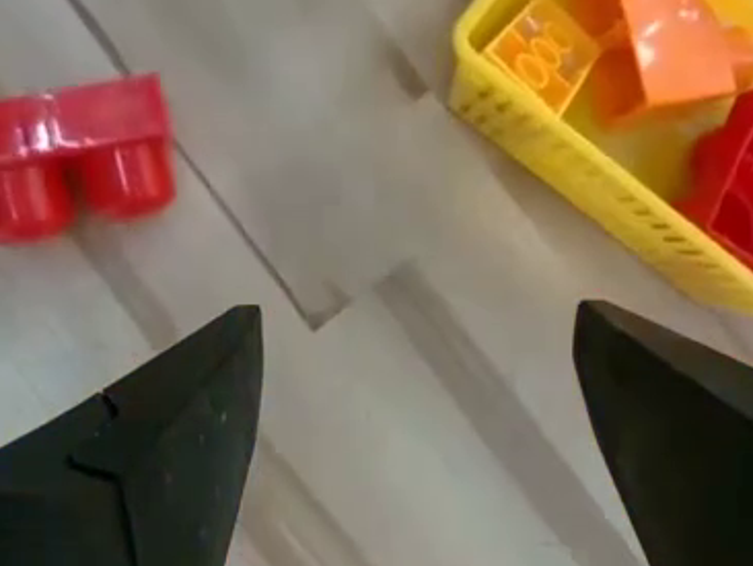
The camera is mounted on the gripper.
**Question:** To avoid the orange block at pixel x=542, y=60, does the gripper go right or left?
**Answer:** Left.

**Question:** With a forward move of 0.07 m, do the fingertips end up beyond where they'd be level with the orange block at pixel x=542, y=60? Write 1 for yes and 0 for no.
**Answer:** 0

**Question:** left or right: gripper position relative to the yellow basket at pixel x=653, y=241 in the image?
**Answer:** Left.

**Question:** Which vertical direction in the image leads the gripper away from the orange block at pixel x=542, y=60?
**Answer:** Down.

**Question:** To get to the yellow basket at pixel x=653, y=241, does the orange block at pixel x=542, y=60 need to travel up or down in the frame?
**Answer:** Down.

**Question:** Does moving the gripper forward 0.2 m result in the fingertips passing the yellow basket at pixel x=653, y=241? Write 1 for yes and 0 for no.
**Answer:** 1

